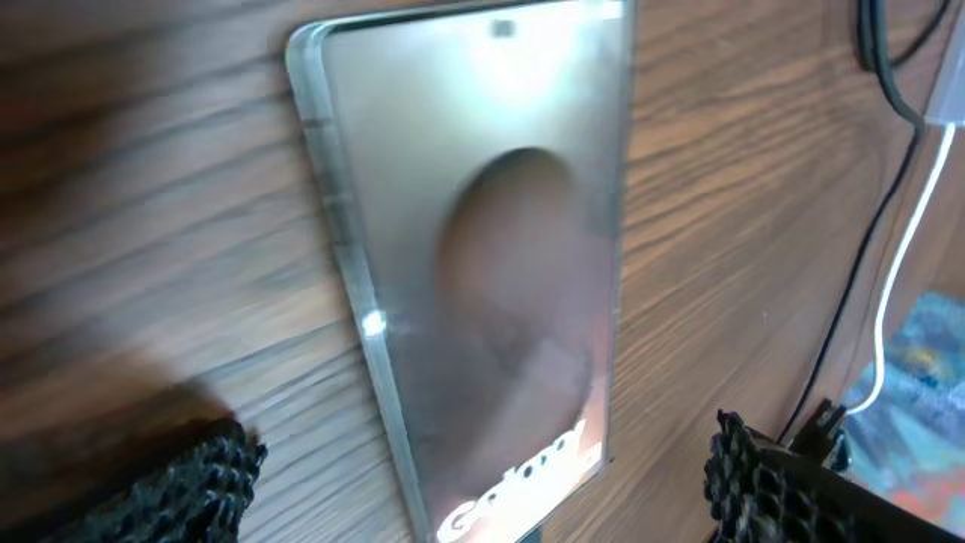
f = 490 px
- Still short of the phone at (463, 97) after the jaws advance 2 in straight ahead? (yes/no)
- No
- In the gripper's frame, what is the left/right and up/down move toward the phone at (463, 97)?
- Left: 0.1 in, up: 2.4 in
